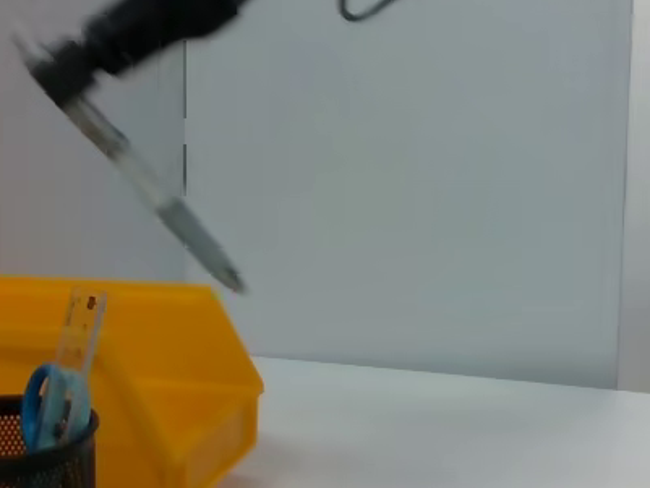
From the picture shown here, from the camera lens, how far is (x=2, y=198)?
689 millimetres

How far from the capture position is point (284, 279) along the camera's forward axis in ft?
3.057

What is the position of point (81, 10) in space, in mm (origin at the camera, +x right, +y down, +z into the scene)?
(-190, -182, 766)

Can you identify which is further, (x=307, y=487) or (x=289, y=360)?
(x=289, y=360)

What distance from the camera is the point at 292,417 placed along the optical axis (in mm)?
747

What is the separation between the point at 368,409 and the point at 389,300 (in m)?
0.158

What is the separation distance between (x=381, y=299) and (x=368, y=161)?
0.127 metres

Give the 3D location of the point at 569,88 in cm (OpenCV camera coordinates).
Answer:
(20.6, -13.2, 83.9)

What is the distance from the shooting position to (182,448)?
493 mm

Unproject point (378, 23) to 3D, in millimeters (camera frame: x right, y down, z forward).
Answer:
(47, -196, 876)

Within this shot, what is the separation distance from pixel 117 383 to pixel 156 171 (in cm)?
44.8

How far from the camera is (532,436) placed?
2.334 feet

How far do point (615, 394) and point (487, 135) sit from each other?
0.795 ft

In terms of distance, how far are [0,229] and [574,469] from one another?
41.9 cm

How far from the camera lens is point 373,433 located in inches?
27.94

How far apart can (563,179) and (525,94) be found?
0.079 meters

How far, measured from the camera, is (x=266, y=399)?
0.800m

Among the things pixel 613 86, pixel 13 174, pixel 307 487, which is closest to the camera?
pixel 307 487

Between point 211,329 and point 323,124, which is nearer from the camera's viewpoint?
point 211,329

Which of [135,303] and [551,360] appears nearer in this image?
[135,303]

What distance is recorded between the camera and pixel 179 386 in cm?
62.1

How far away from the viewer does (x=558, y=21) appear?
835 millimetres

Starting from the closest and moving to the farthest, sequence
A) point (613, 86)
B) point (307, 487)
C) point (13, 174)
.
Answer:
point (307, 487)
point (13, 174)
point (613, 86)
